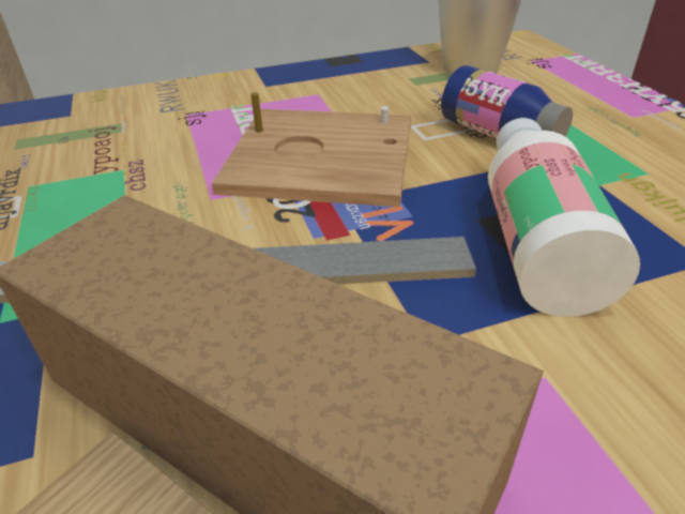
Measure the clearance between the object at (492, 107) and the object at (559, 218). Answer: Around 19 millimeters
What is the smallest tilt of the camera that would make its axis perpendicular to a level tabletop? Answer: Around 51°
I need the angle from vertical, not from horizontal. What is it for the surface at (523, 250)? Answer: Around 18°
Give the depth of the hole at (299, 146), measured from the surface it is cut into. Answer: Around 5 millimeters
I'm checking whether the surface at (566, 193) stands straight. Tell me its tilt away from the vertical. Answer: Around 82°
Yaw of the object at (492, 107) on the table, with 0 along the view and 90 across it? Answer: Around 42°
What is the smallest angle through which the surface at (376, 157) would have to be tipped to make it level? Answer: Around 0°
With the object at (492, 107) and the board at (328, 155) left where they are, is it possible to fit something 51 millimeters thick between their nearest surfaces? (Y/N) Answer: N
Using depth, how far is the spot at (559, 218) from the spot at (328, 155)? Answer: Around 186 millimeters
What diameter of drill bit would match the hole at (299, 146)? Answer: Around 37 millimeters
